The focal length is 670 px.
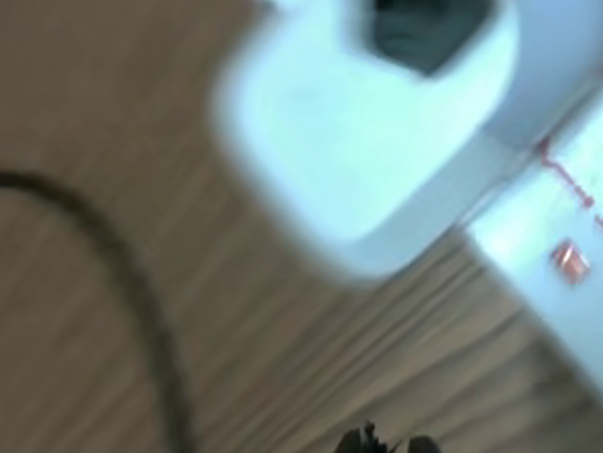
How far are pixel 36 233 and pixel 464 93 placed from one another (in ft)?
0.58

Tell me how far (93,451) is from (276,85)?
17.4 cm

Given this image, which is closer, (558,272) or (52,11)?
(558,272)

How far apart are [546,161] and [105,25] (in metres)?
0.14

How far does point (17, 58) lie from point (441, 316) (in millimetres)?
155

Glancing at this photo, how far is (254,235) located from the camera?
0.19m

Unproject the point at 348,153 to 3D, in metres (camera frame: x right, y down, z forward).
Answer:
(0.008, -0.012, 0.109)

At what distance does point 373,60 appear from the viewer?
102 millimetres

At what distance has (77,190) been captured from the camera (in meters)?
0.22

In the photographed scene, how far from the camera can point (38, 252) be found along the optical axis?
235 millimetres

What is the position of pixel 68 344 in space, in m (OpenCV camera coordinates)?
(-0.076, 0.039, 0.236)

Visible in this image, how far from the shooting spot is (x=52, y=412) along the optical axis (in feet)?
0.81

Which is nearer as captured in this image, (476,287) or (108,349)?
(476,287)

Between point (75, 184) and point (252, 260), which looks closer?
point (252, 260)

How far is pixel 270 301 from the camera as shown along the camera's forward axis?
0.19m

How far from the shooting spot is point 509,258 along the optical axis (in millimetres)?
133

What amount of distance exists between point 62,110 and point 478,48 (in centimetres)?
15.9

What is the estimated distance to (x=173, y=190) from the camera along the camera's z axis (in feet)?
0.66

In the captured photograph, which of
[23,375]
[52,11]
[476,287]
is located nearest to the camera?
[476,287]

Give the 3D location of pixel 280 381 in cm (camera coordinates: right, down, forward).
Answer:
(-0.5, 4.5, 19.5)

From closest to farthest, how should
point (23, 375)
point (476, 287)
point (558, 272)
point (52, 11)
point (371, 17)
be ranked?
point (371, 17) < point (558, 272) < point (476, 287) < point (52, 11) < point (23, 375)

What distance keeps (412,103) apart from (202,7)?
10.3cm

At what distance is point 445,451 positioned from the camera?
17.2cm
